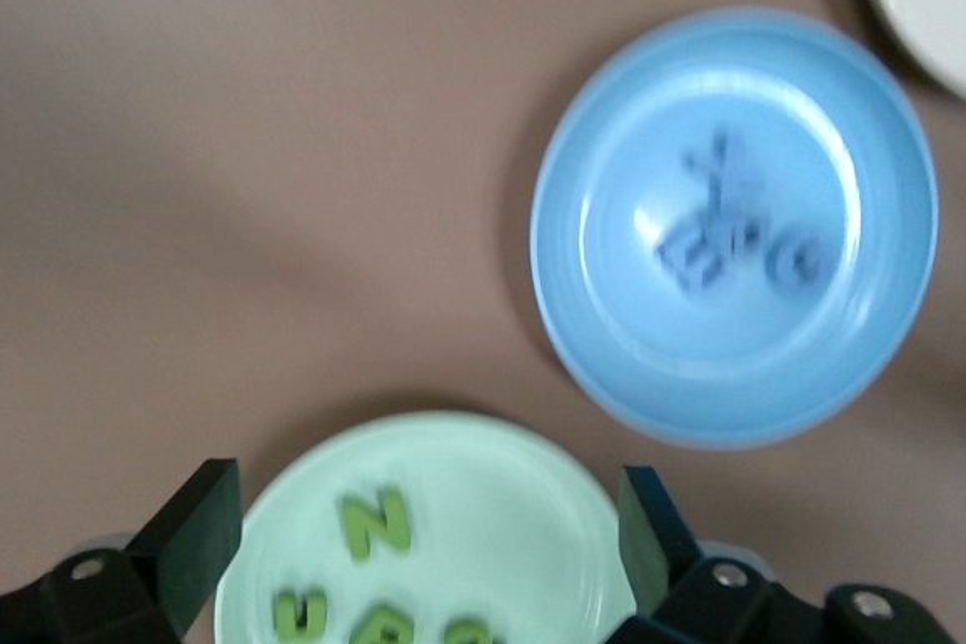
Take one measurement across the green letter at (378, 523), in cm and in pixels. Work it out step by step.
Real size ≈ 3.0 cm
Edges: (344, 530), (406, 518)
Apparent size = √((406 - 344)² + (530 - 518)²) = 63 px
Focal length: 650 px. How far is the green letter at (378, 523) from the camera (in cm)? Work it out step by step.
Distance = focal length × real size / apparent size = 650 × 3.0 / 63 = 31.0 cm
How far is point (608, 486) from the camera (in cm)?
33.1
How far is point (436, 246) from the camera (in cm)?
30.6
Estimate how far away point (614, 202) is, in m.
0.306
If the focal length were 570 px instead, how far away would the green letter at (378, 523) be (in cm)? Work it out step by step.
Distance = focal length × real size / apparent size = 570 × 3.0 / 63 = 27.1 cm
